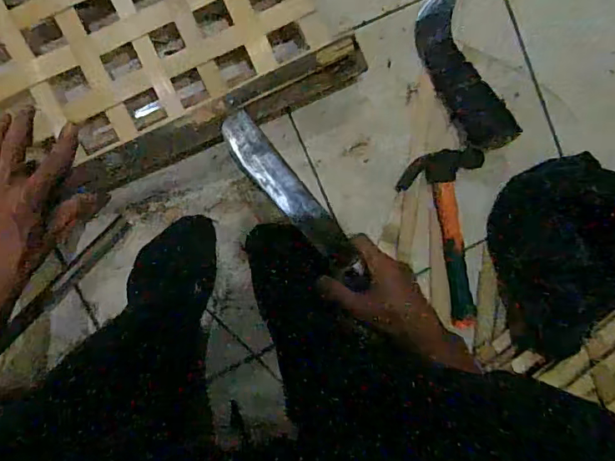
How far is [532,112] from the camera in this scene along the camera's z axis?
0.603m

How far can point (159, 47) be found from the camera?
45.0 centimetres

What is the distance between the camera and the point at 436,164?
1.873ft

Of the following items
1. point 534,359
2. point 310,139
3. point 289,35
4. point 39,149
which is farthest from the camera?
point 534,359

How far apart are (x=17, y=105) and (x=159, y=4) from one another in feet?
0.554

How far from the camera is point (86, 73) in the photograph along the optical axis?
0.439 meters

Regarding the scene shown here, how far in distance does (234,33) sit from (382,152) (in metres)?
0.214

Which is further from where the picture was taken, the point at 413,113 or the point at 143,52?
the point at 413,113

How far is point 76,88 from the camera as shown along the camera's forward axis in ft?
1.432

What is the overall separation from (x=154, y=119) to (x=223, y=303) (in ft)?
0.713

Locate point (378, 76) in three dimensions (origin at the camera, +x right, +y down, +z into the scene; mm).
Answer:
(82, -179, 555)

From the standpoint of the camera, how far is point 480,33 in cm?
57.0

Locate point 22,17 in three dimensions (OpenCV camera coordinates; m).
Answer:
(-0.268, -0.200, 0.416)

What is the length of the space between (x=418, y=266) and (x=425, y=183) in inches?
4.00

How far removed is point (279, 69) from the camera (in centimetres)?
47.3

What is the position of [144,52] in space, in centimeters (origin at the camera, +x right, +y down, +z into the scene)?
(-16.0, -17.5, 44.8)

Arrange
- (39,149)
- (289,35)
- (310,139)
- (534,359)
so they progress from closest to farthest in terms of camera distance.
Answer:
(39,149)
(289,35)
(310,139)
(534,359)

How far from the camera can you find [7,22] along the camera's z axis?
16.25 inches

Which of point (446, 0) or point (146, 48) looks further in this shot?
point (446, 0)

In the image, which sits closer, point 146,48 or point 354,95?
point 146,48

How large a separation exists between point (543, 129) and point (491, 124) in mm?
93

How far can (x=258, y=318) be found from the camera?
0.537 metres

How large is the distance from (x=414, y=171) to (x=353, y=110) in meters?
0.102
